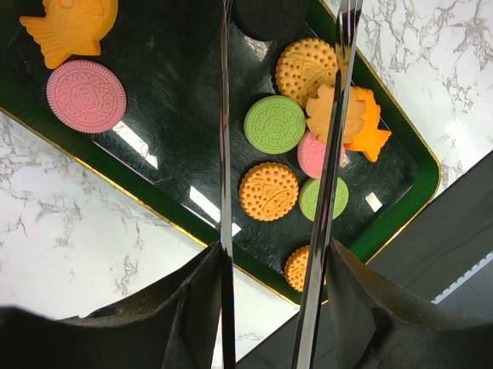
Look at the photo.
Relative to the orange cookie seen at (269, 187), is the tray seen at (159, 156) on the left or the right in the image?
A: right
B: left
B: left
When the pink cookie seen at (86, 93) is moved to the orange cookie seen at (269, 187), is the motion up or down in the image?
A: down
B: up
A: down
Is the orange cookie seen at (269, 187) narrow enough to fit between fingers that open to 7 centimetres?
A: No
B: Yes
B: Yes
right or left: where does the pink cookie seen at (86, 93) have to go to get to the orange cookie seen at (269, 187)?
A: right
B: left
A: right
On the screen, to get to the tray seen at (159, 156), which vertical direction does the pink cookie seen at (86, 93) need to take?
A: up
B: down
B: down
